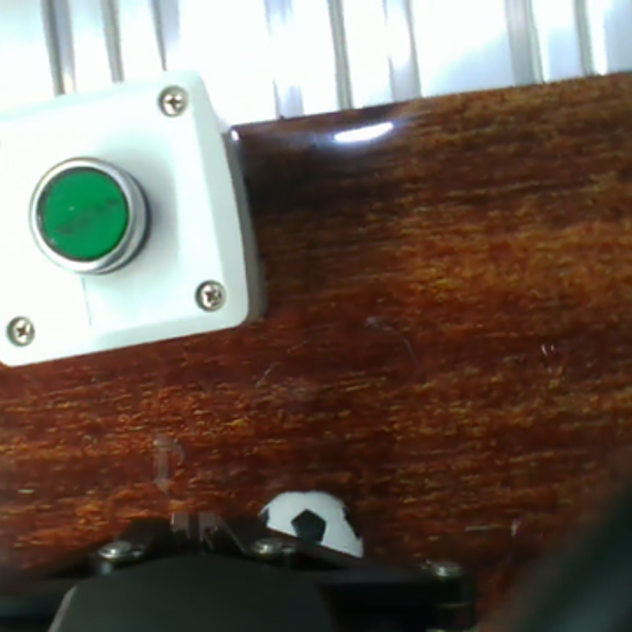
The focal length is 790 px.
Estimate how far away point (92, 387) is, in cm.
28.8
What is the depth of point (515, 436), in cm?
26.7
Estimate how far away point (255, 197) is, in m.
0.279
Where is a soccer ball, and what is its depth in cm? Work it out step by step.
Location: (302, 515)
Edges: (271, 502), (355, 530)
Apparent span = √((355 − 271)² + (530 − 502)²) = 89 px
True span ≈ 2.7 cm
Depth = focal length × true span / apparent span = 790 × 2.7 / 89 = 24.0 cm
